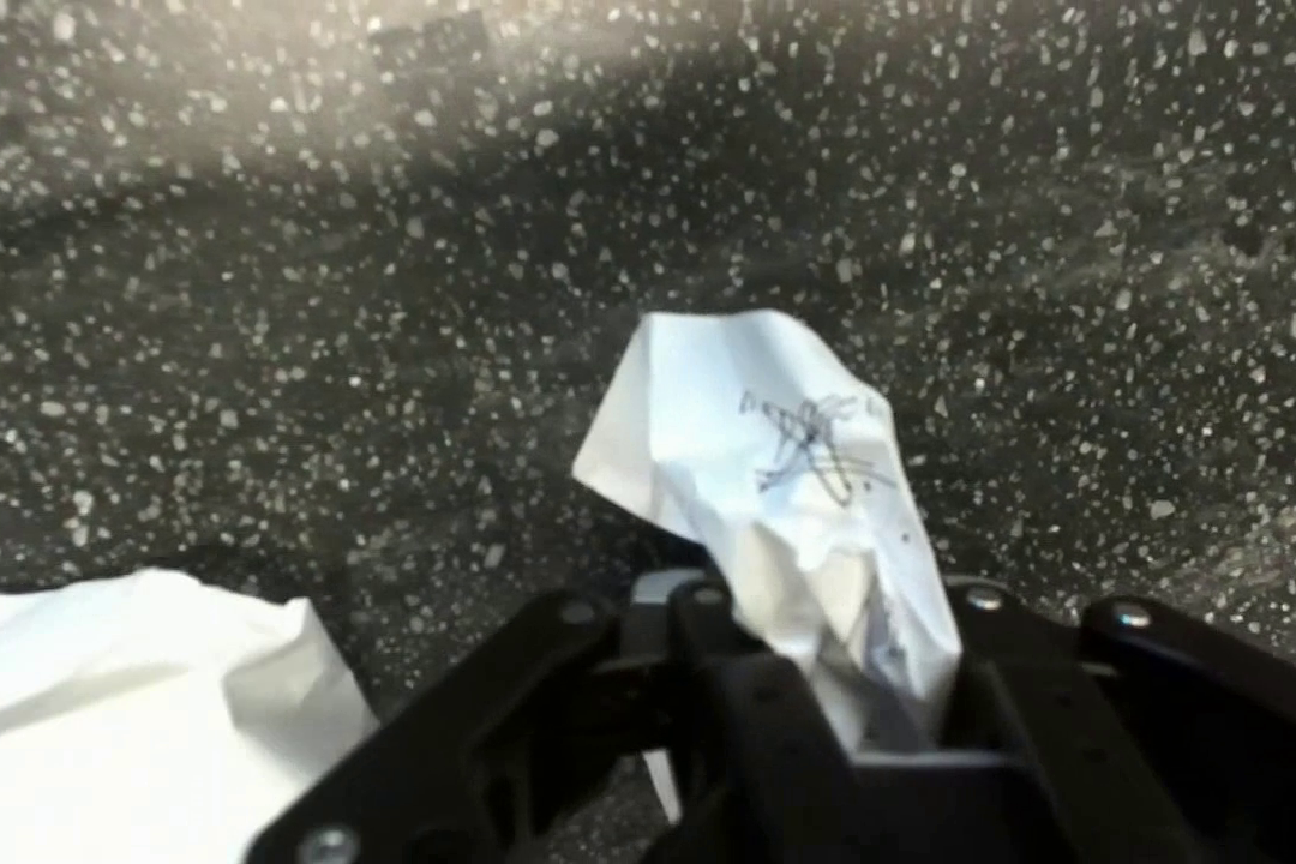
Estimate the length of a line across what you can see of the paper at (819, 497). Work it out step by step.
Real size: about 3.5 cm
Edge pixels: (730, 587), (892, 425)
Size in pixels = sqrt((892 - 730)^2 + (587 - 425)^2) = 229 px
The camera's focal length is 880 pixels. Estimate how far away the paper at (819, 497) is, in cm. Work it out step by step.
Depth = focal length * real size / size in pixels = 880 * 3.5 / 229 = 13.4 cm
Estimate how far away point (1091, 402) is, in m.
0.171
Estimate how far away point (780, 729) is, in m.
0.088
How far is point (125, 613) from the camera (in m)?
0.153
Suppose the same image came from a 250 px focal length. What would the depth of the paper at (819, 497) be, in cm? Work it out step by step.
Depth = focal length * real size / size in pixels = 250 * 3.5 / 229 = 3.8 cm
